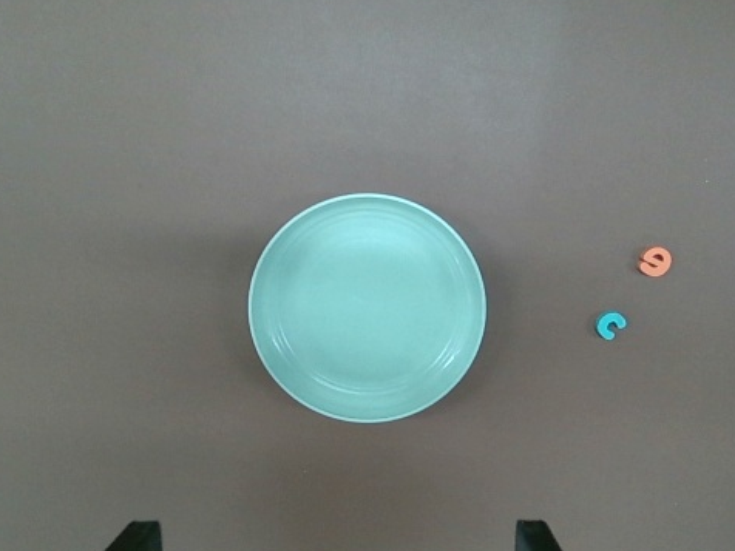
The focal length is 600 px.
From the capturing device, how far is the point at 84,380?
1.765 ft

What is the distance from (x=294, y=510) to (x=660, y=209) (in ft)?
1.40

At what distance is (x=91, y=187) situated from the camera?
0.51 metres

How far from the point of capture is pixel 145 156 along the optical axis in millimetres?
500

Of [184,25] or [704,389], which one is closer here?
[184,25]

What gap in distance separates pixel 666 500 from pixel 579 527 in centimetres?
8.6

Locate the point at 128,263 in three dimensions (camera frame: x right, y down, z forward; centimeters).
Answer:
(-20.5, -1.0, 51.7)

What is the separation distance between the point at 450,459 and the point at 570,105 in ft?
1.07

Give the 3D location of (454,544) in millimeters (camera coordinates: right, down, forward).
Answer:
(85, 262, 566)

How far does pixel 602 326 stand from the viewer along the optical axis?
517mm

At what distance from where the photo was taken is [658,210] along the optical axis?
19.80 inches

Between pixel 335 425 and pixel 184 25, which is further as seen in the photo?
pixel 335 425

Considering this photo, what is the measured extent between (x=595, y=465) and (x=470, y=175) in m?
0.30

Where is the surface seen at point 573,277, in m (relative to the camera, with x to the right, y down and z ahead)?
(0.178, 0.002, 0.515)

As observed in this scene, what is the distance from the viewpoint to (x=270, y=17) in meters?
0.48

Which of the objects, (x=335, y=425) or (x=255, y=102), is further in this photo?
(x=335, y=425)

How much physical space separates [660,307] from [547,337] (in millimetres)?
102

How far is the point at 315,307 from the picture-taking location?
517 mm

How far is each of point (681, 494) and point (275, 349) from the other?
409 mm

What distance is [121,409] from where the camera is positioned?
1.782 ft

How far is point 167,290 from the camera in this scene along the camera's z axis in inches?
20.52
